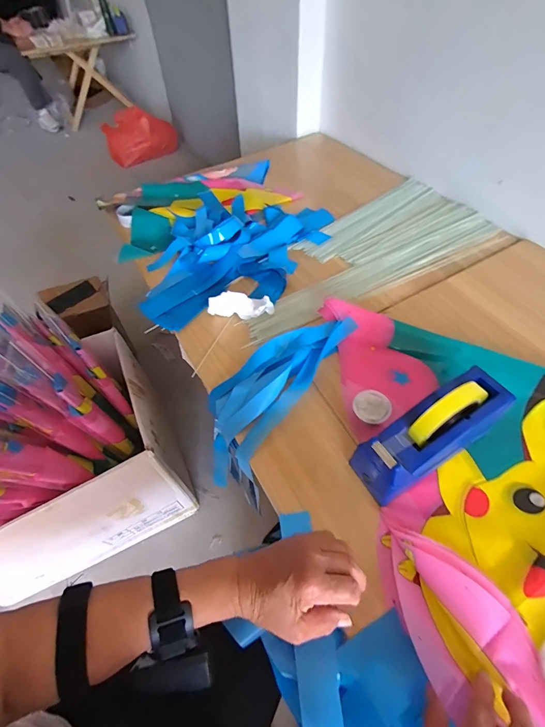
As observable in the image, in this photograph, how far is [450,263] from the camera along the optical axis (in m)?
0.74

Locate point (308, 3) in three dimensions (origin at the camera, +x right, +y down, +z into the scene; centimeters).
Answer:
(10.6, -104.6, 98.7)

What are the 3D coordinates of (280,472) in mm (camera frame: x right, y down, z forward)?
(11, 149, 464)

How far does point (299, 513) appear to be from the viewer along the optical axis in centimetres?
44.2

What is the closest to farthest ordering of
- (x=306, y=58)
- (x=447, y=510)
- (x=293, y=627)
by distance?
1. (x=293, y=627)
2. (x=447, y=510)
3. (x=306, y=58)

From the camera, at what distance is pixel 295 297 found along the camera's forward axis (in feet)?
2.26

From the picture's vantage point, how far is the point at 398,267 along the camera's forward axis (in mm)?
742

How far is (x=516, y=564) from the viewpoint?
15.38 inches

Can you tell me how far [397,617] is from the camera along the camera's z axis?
0.37 m

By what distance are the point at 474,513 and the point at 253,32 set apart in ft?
6.00

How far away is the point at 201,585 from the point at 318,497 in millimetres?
178

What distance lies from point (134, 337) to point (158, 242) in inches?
19.39

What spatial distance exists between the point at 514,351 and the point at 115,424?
79.0 centimetres

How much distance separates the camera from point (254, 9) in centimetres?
131.6

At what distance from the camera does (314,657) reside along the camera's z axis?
362 mm

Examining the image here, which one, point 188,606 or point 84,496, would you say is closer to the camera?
point 188,606

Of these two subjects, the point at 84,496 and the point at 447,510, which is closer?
the point at 447,510

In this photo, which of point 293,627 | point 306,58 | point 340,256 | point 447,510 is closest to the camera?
point 293,627

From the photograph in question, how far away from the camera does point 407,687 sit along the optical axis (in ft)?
1.09

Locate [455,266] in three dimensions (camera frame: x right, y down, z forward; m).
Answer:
(0.396, -0.211, 0.736)

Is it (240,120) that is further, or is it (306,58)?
(240,120)

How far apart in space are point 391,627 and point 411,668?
35mm

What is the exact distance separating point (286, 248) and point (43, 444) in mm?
619
